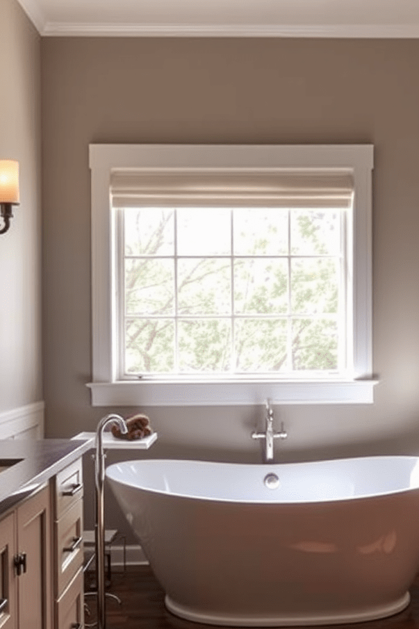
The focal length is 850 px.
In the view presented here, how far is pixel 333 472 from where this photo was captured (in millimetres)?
4226

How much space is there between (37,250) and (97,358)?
0.63 m

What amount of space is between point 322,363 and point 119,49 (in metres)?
1.95

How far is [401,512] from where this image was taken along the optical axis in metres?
3.34

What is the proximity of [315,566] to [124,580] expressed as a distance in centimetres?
118

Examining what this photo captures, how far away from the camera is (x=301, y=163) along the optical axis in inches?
174

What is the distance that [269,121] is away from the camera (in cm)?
444

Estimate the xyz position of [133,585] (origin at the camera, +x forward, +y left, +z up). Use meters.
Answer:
(4.04, 0.37, -1.31)

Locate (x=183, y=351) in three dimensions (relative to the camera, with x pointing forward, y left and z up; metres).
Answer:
(4.51, 0.14, -0.20)

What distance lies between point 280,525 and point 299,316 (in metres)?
1.52

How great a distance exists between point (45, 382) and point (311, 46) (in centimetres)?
223

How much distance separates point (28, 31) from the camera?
4.20m

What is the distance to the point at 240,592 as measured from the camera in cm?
340

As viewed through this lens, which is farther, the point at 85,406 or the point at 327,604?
the point at 85,406

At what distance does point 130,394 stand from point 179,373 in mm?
289

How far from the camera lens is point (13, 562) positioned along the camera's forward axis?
2050 millimetres

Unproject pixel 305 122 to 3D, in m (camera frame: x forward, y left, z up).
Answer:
(4.44, -0.50, 1.00)

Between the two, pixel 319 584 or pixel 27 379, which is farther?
pixel 27 379

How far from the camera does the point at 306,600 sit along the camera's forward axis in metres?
3.42

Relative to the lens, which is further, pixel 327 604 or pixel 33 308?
pixel 33 308

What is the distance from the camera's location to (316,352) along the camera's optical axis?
14.8 ft
